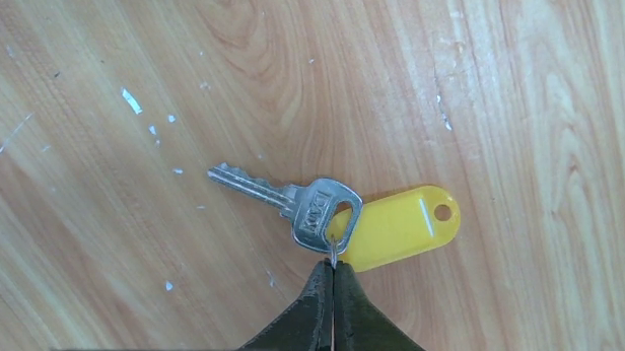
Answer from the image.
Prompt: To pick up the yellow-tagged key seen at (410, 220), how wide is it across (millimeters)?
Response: ~24 millimeters

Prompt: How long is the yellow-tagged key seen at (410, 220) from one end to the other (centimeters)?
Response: ~4.0 centimeters

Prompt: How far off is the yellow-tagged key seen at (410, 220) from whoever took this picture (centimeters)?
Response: ~15.6 centimeters

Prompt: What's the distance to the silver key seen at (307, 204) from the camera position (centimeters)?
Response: ~15.3 centimeters

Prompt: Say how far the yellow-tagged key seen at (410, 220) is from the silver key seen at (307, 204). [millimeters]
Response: ~37 millimeters

